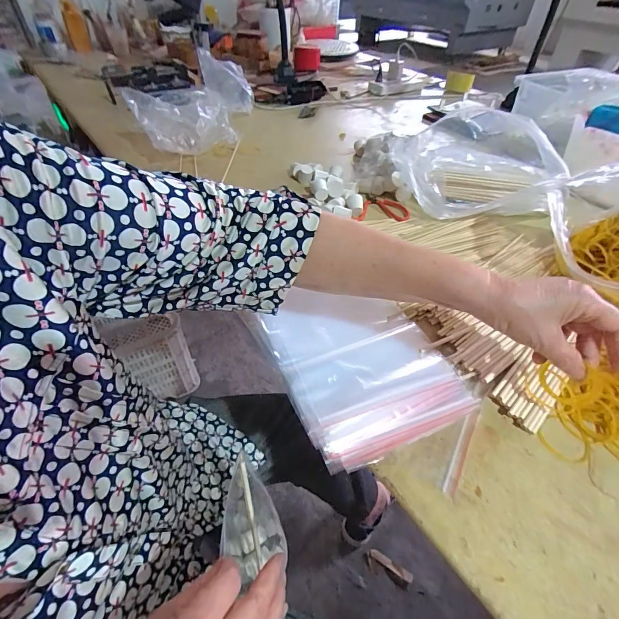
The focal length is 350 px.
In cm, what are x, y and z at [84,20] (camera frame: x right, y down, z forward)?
(-72.2, -92.6, 111.7)

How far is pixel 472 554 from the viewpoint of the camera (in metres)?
0.28

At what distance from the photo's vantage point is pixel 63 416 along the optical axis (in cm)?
24.7

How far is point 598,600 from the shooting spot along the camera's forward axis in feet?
0.86

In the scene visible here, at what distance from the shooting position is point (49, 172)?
0.688ft

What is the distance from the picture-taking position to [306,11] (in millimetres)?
1418

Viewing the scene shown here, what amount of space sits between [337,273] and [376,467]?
186 mm

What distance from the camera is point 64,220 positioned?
0.22 m

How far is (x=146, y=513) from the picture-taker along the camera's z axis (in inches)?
13.52

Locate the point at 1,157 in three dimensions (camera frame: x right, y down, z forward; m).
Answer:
(-0.169, -0.083, 0.191)

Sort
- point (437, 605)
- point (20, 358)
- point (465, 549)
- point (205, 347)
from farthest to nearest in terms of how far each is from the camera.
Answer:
point (205, 347)
point (437, 605)
point (465, 549)
point (20, 358)

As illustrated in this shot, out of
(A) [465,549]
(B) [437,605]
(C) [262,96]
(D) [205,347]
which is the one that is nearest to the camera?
(A) [465,549]

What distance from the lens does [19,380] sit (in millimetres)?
218

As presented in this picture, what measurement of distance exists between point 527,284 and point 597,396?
169 millimetres

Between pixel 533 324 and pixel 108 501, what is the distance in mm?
382

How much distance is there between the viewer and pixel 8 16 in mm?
1096

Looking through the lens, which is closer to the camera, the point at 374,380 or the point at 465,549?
the point at 465,549

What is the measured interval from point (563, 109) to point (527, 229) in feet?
1.30

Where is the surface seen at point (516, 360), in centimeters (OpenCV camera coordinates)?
(23.7, 5.9, 39.9)

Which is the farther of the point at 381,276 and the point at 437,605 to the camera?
the point at 437,605

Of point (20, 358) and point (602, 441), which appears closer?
point (20, 358)

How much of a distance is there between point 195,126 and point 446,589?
1.19 m

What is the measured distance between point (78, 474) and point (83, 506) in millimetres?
24
